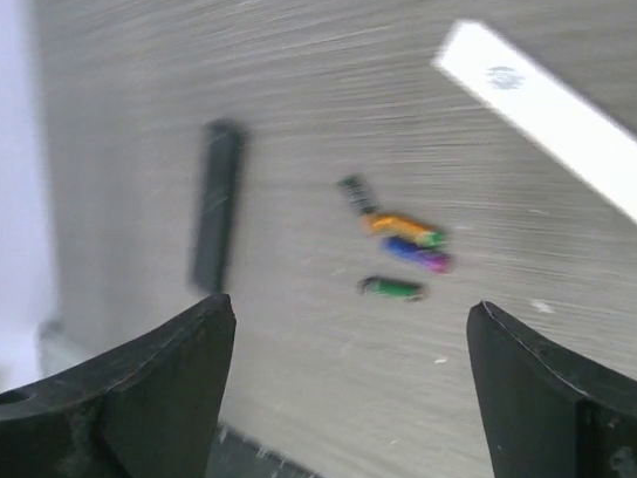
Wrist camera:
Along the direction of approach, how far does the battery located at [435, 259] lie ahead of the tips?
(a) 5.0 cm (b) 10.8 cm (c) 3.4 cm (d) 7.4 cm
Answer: (b)
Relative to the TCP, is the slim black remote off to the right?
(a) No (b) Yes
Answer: (a)
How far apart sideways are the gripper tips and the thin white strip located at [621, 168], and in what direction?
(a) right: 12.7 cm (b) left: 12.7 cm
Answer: (a)
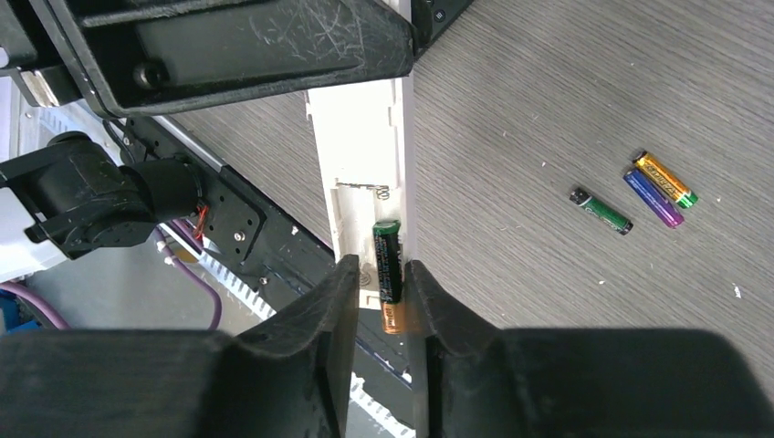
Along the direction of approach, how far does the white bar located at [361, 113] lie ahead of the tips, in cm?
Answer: 1.8 cm.
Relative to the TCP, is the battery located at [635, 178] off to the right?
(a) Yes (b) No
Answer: (a)
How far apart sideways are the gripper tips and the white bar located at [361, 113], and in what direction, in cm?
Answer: Left: 0.5 cm.
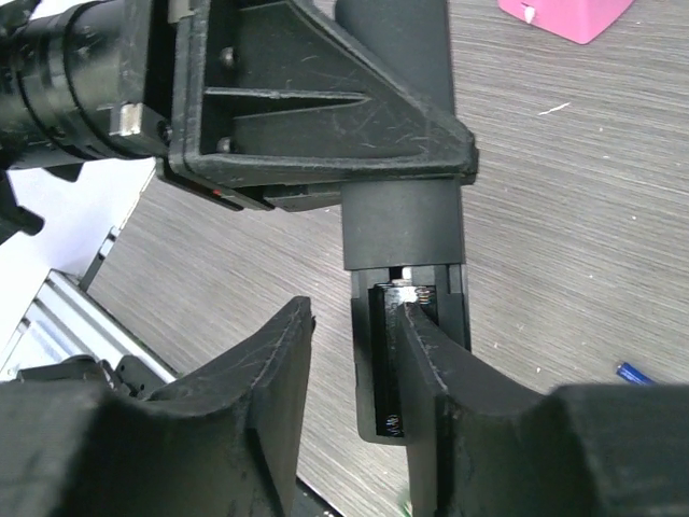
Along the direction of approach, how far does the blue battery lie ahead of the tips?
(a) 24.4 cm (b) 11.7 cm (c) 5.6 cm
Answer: (c)
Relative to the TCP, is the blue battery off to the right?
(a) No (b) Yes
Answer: (b)
